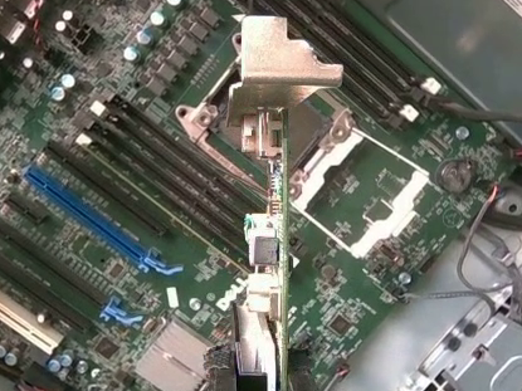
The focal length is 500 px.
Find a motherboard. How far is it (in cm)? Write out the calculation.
Position in the image: (78, 239)
Edges: (14, 52), (380, 324)
Apparent span = √((380 - 14)² + (324 - 52)²) = 456 px
Actual span ≈ 29.1 cm
Depth = focal length · actual span / apparent span = 500 · 29.1 / 456 = 31.9 cm
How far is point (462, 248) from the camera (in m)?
0.334
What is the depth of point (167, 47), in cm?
29.9
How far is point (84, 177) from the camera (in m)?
0.307
